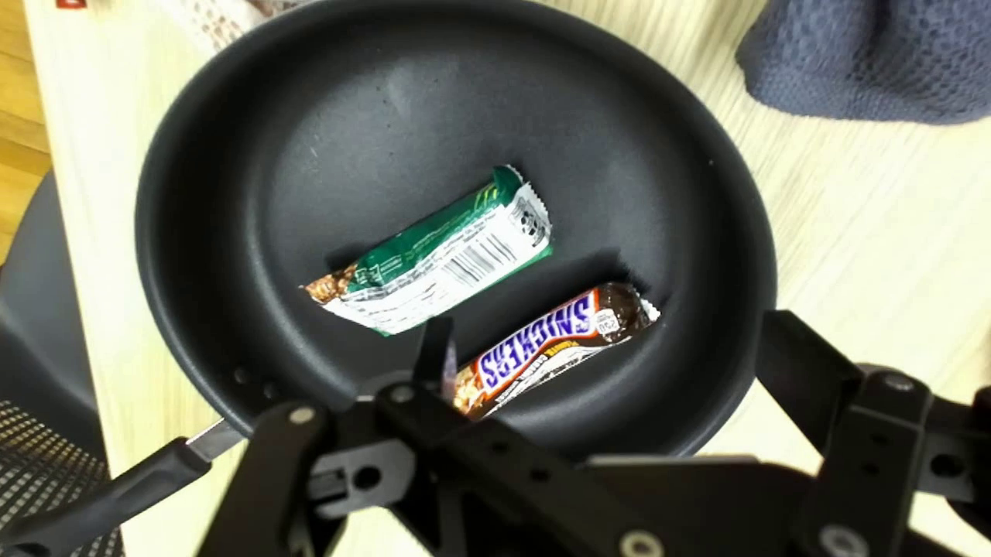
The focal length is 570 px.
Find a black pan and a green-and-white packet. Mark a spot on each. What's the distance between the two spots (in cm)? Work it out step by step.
Black pan: pixel (464, 100), depth ≈ 25.9 cm
Green-and-white packet: pixel (440, 261), depth ≈ 26.7 cm
Offset across the image ≈ 7.4 cm
Depth offset = 26.7 − 25.9 = 0.8 cm
Total distance = √(offset across the image² + depth offset²) = √(7.4² + 0.8²) = 7.4 cm
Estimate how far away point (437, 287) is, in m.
0.275
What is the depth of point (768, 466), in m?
0.097
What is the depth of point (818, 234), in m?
0.281
